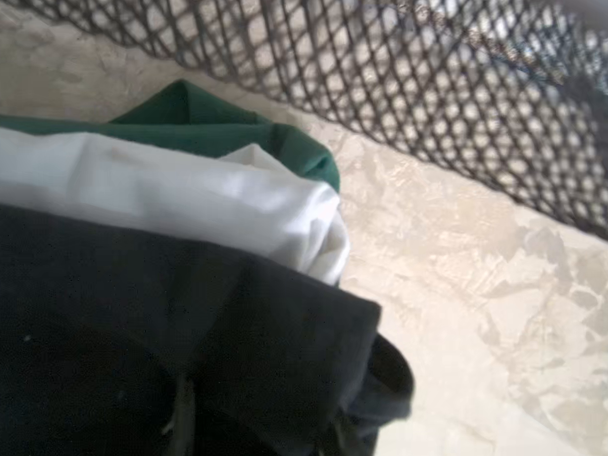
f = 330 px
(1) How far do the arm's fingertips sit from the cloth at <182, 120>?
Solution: Distance is 9.8 cm.
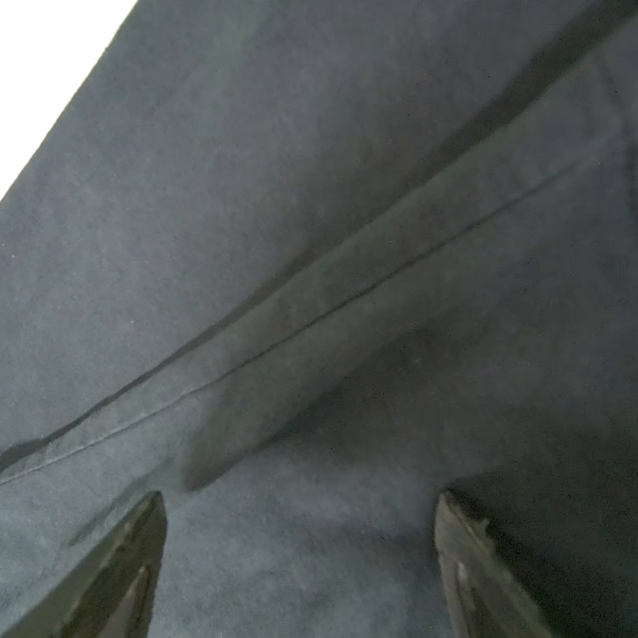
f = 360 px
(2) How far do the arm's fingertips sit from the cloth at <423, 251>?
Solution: Distance is 7.3 cm.
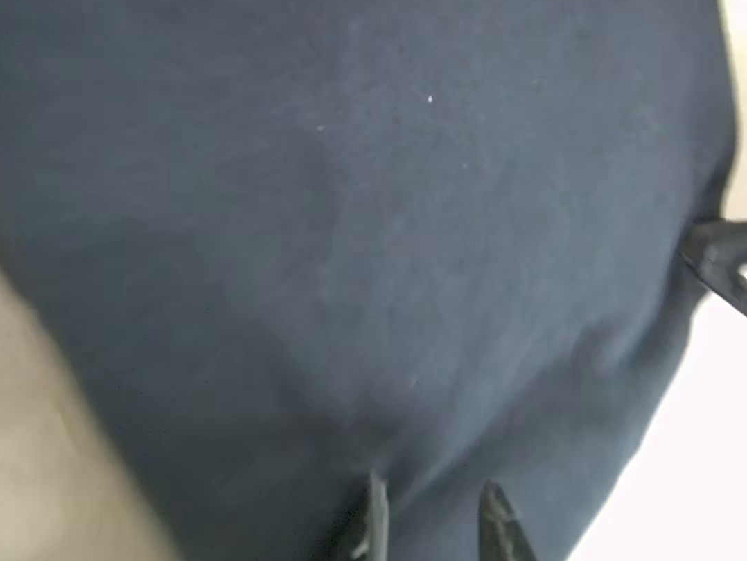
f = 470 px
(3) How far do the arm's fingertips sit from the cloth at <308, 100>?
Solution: Distance is 8.1 cm.
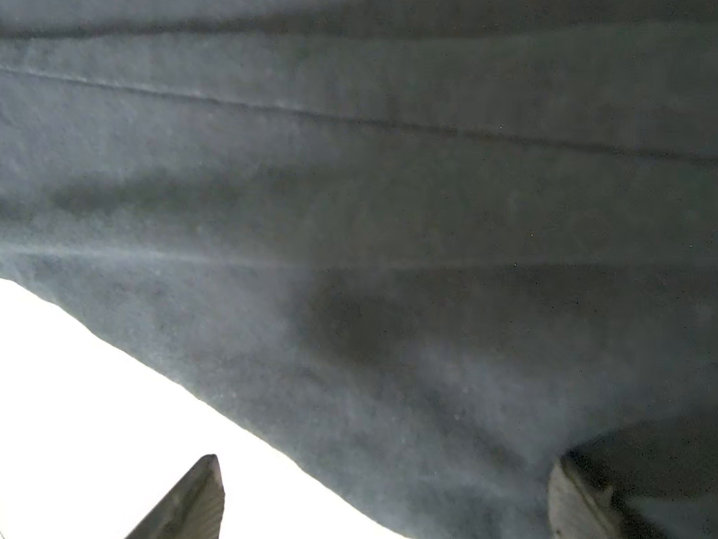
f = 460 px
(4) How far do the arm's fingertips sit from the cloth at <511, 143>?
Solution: Distance is 6.9 cm.
